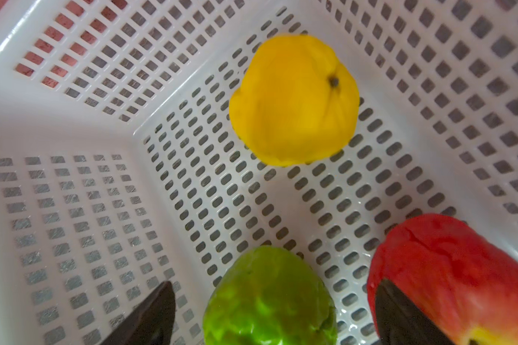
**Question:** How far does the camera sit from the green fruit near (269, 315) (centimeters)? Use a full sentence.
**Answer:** The green fruit near (269, 315) appears at a camera distance of 11.6 cm.

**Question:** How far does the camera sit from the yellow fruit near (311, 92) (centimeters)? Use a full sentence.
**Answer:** The yellow fruit near (311, 92) appears at a camera distance of 13.4 cm.

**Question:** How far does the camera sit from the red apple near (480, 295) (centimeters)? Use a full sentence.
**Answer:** The red apple near (480, 295) appears at a camera distance of 9.0 cm.

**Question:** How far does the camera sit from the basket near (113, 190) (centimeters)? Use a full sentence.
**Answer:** The basket near (113, 190) appears at a camera distance of 19.5 cm.

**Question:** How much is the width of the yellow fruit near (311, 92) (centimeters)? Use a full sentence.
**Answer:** The width of the yellow fruit near (311, 92) is 7.0 cm.

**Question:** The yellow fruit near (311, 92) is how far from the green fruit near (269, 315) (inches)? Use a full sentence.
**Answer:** Between the green fruit near (269, 315) and the yellow fruit near (311, 92), the distance is 4.1 in.

